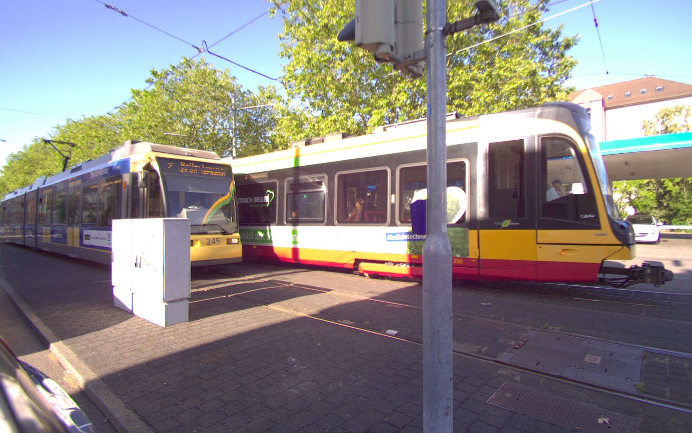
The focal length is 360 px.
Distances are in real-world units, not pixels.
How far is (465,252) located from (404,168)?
208 cm

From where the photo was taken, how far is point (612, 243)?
551 cm

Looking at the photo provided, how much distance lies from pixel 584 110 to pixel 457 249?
303cm

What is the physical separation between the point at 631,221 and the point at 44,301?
993cm

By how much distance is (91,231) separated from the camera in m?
10.3

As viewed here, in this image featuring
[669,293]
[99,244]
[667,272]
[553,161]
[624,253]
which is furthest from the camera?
[99,244]

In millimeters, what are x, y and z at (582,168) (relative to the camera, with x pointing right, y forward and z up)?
(3896, 5799, 735)

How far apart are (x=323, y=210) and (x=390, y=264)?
86.1 inches

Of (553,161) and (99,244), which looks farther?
(99,244)

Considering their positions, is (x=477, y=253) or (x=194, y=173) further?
(x=194, y=173)

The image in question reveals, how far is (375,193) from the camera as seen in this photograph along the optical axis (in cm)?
1089

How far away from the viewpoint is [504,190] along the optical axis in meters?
6.32

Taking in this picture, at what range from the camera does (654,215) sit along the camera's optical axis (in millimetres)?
5280

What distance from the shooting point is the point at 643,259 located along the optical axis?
5.35 metres

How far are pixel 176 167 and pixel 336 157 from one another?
13.3 feet

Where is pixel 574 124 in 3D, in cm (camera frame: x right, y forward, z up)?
(373, 574, 140)

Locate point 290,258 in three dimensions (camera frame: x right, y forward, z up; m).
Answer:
(-1.35, 9.70, -1.15)

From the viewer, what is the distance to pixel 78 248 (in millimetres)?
11160

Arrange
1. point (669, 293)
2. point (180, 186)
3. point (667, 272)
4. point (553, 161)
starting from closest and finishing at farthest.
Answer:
1. point (667, 272)
2. point (669, 293)
3. point (553, 161)
4. point (180, 186)

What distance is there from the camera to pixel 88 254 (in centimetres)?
1046

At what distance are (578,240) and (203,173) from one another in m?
8.48

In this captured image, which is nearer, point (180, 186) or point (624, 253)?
point (624, 253)

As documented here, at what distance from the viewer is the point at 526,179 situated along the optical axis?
6.10 meters
